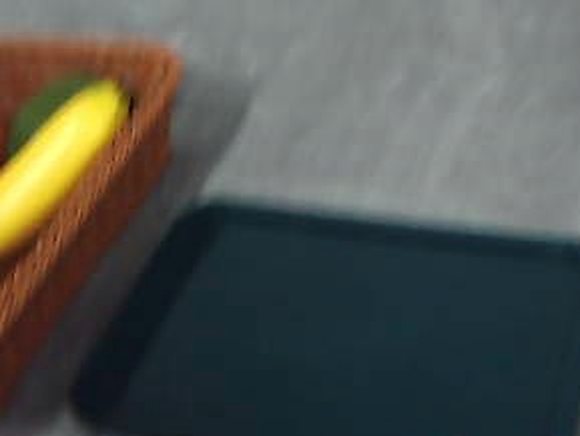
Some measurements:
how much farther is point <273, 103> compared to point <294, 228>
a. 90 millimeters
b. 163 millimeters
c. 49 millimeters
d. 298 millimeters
a
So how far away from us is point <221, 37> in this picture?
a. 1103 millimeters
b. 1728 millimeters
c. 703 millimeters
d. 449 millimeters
c
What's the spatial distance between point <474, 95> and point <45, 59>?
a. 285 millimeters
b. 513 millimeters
a
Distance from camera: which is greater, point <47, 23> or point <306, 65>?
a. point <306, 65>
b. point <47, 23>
b
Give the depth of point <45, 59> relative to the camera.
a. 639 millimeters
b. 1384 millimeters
a
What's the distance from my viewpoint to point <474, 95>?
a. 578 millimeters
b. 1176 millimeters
a
